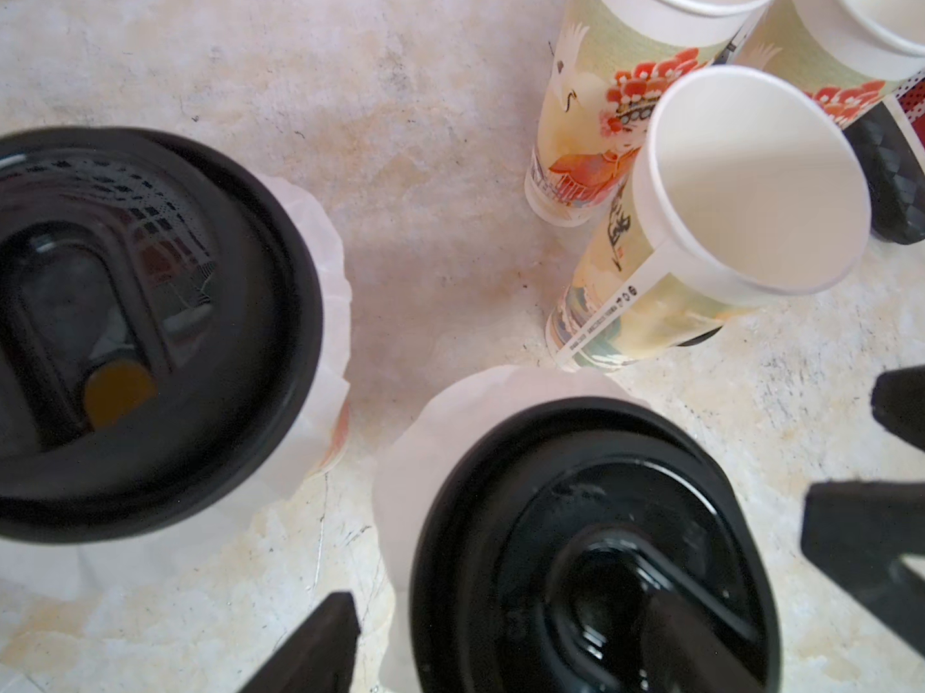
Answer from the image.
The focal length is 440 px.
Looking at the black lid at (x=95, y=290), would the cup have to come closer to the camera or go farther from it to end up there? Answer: Closer.
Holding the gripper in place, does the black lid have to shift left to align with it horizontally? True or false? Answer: False.
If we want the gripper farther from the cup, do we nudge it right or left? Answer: Left.
